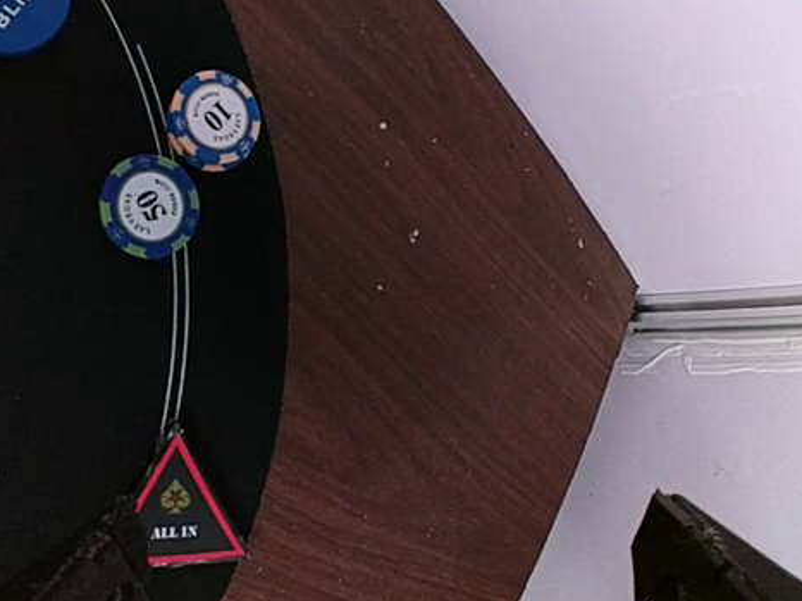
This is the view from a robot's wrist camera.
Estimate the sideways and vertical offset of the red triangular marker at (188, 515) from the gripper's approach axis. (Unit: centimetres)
Move 8 cm left and 9 cm down.
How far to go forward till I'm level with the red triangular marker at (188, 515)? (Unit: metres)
0.07 m from the fingertips.
